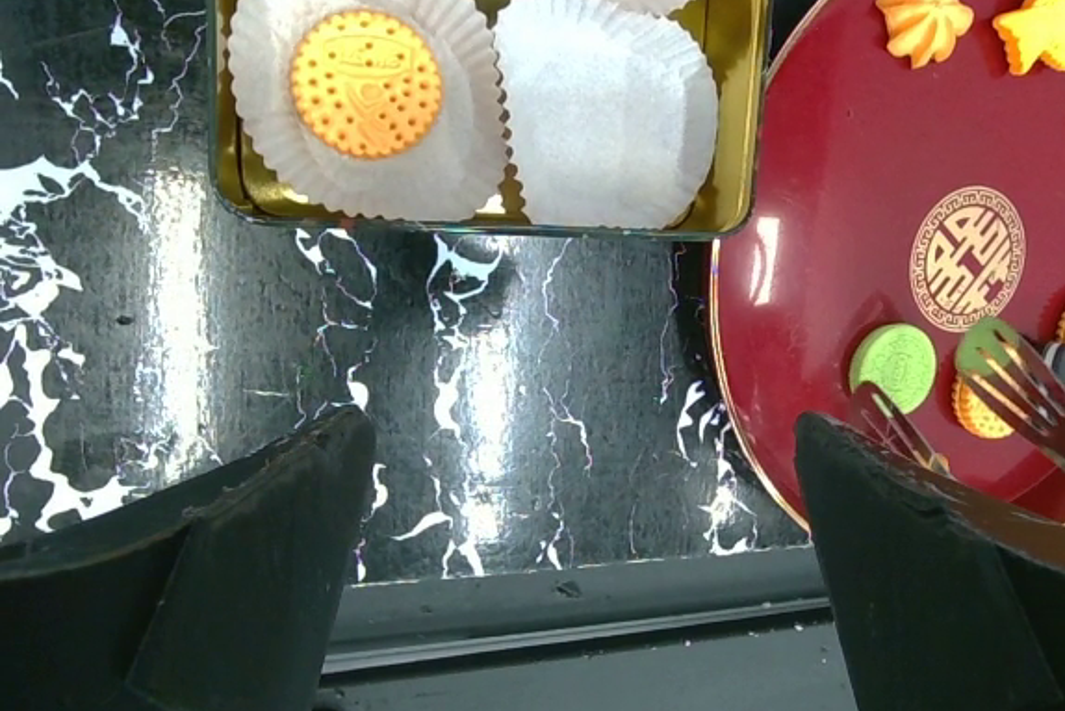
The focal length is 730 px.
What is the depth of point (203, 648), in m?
0.083
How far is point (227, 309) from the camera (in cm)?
25.4
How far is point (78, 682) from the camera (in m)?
0.063
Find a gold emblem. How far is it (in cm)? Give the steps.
Pixel: (971, 240)
Edge pixels: (950, 329), (985, 188)
Apparent size = √((985 - 950)² + (329 - 188)²) = 145 px
Physical size ≈ 6.9 cm
Depth = focal length × physical size / apparent size = 730 × 6.9 / 145 = 34.7 cm
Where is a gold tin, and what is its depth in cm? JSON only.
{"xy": [728, 19], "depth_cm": 26.7}
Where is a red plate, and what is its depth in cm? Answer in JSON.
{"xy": [900, 175], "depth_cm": 32.8}
